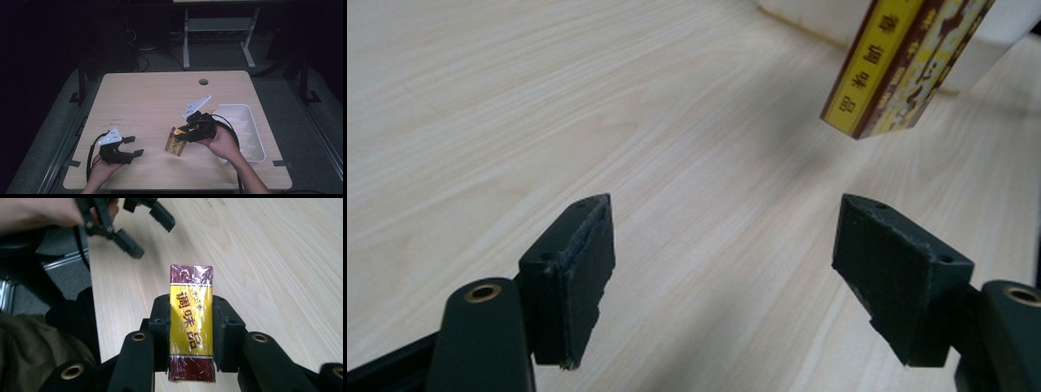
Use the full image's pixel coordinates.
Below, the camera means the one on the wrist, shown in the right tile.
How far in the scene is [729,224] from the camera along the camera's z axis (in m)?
0.190

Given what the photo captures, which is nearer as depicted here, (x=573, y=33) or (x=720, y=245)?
(x=720, y=245)

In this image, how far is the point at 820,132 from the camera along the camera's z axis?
24.9cm

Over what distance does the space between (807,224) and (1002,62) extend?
335 millimetres

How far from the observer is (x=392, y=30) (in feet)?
0.845

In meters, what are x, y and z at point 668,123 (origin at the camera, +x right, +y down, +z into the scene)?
(-0.017, -0.048, 0.234)

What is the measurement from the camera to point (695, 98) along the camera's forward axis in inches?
10.03

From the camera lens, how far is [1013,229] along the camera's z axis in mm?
216

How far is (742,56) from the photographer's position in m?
0.299

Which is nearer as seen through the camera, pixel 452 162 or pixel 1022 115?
pixel 452 162

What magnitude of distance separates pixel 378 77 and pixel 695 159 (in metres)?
0.208

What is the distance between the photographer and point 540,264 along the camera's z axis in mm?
64

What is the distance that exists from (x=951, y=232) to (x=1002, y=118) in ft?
0.534

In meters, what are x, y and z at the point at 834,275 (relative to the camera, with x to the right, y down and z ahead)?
(0.071, 0.040, 0.179)

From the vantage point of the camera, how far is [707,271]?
17.1 cm

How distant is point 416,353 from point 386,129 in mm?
203

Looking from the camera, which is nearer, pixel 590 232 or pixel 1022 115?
pixel 590 232
